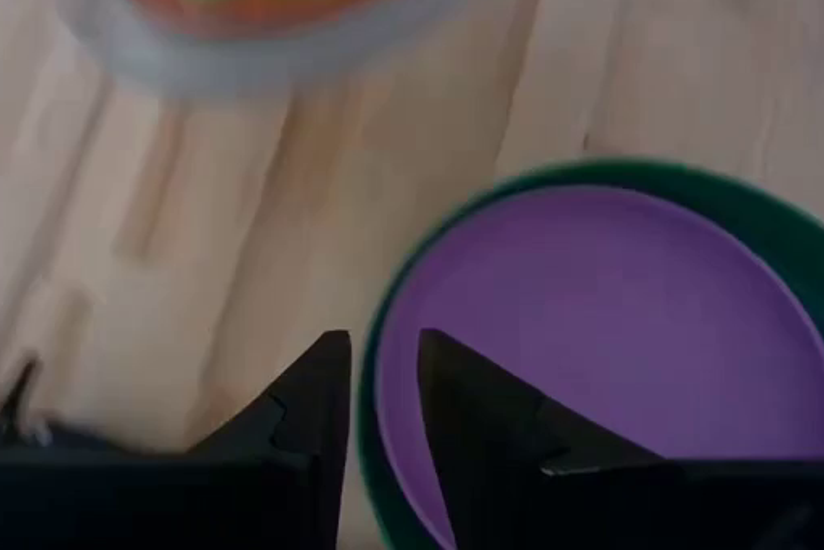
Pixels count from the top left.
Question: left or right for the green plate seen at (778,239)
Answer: right

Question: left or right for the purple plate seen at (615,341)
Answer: right

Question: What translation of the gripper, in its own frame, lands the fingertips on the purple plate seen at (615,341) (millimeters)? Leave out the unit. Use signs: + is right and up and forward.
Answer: [122, -65, 129]

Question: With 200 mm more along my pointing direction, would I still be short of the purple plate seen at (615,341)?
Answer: No.

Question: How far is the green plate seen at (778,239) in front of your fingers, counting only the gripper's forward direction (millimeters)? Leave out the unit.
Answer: 142

